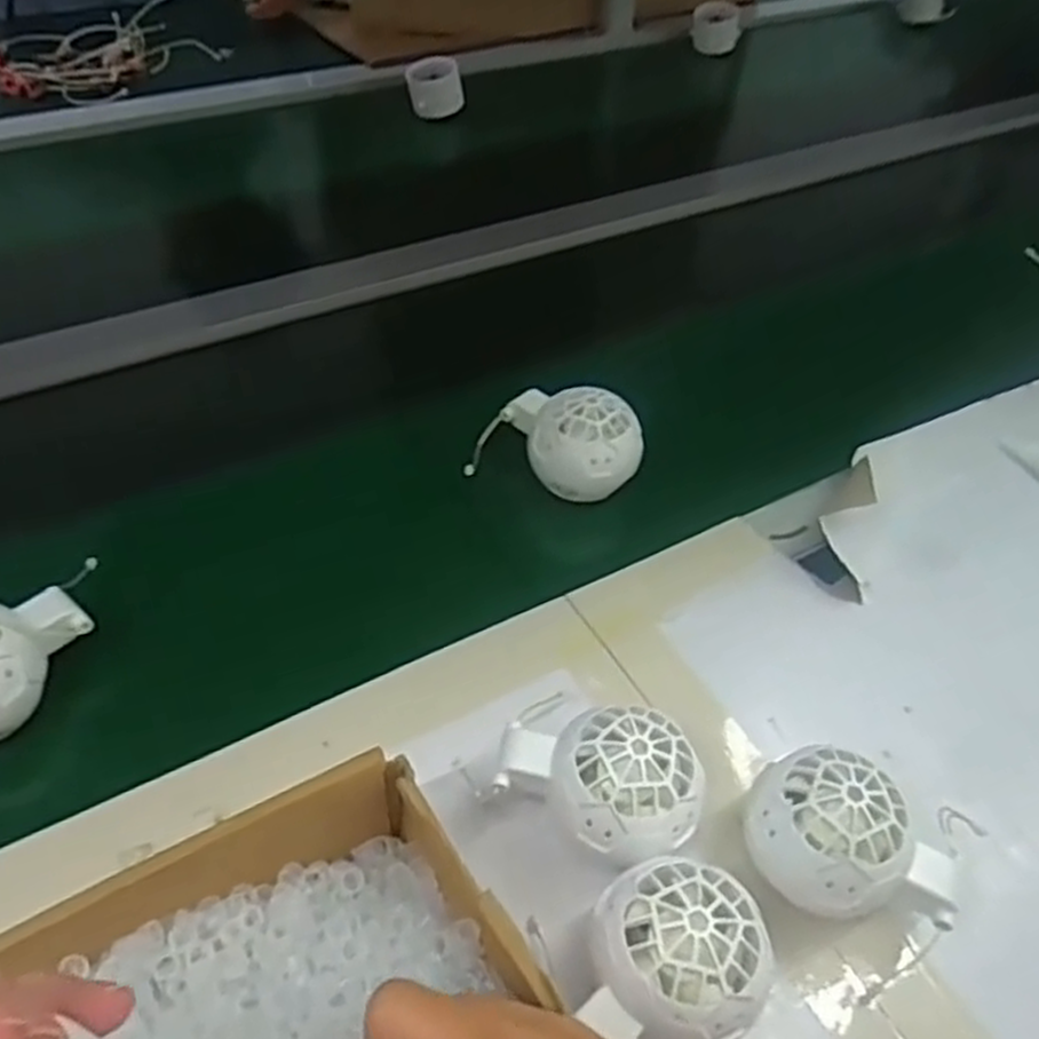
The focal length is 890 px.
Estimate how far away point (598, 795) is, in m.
0.337
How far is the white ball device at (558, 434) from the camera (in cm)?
50.8
